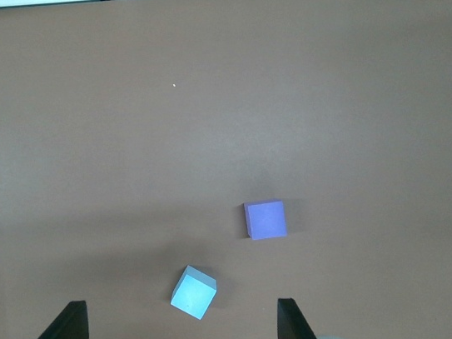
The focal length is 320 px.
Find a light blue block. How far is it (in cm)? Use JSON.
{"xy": [196, 290], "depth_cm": 55.3}
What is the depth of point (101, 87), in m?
0.595
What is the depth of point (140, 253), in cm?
60.8
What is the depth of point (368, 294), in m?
0.612
